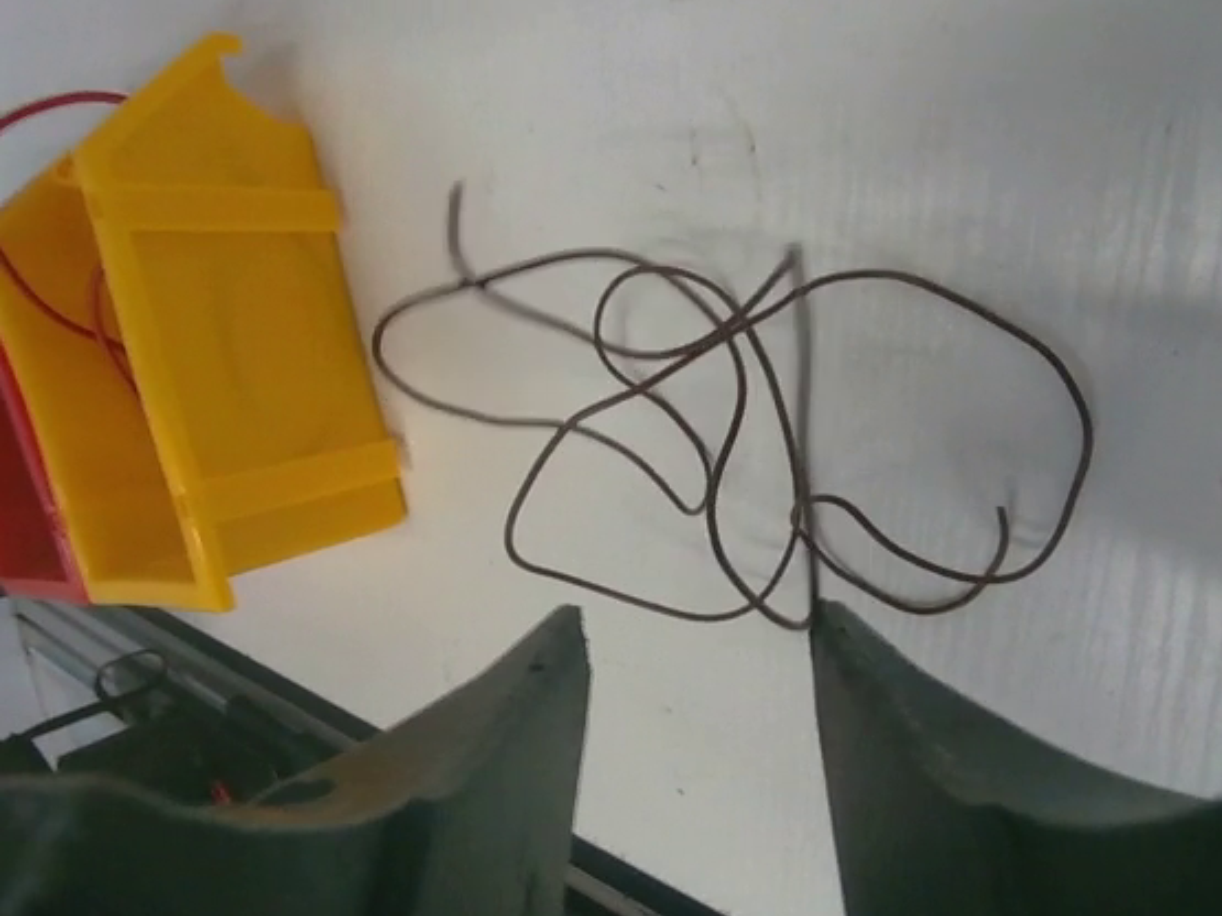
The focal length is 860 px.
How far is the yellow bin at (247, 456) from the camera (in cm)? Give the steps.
True span ≈ 13.9 cm
Edges: (113, 112), (269, 562)
Apparent span = √((269 − 113)² + (562 − 112)²) = 476 px
Depth = focal length × true span ÷ apparent span = 860 × 13.9 ÷ 476 = 25.1 cm
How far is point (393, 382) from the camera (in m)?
0.310
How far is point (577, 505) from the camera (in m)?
0.271
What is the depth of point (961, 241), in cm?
18.1
